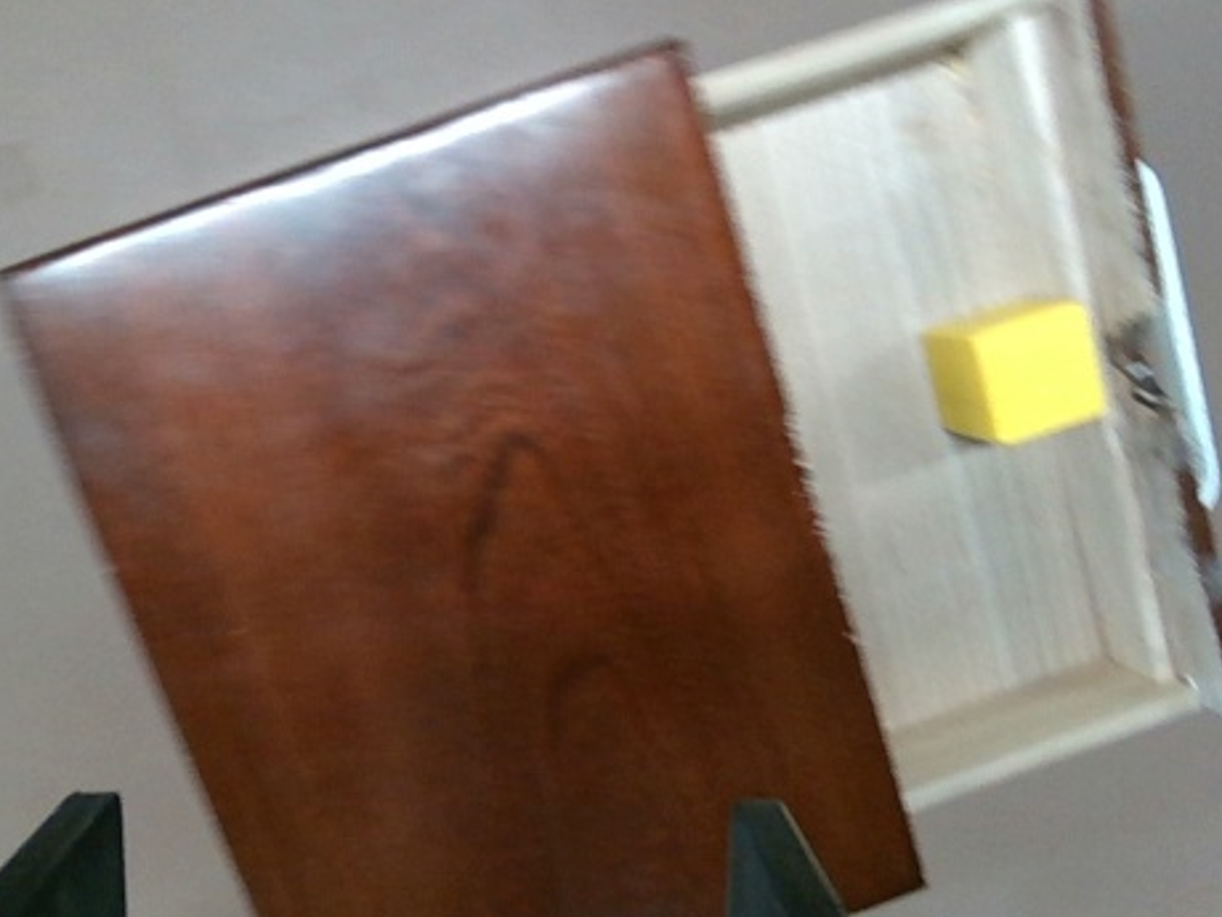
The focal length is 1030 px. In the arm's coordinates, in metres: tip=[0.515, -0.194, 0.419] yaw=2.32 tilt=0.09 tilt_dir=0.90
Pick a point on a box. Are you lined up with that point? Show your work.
Box: pixel (460, 556)
Spot straight below the gripper: (457, 499)
Gap right in the picture ≈ 0.001 m
Gap up in the picture ≈ -0.021 m
Picture right, in the arm's axes = (cos(yaw), sin(yaw)) = (cos(2.32), sin(2.32)) = (-0.681, 0.732)
Picture up, in the arm's axes = (-sin(yaw), cos(yaw)) = (-0.732, -0.681)
Move = gap right · picture right + gap up · picture up = 0.001 · (-0.681, 0.732) + (-0.021) · (-0.732, -0.681) = (0.015, 0.015) m
New position = tip + move = (0.515, -0.194) + (0.015, 0.015) = (0.530, -0.179) m
Length of the move = √(0.015² + 0.015²) = 0.021 m
Lined up (within 0.02 m)? 0.021 ≥ 0.02, so no
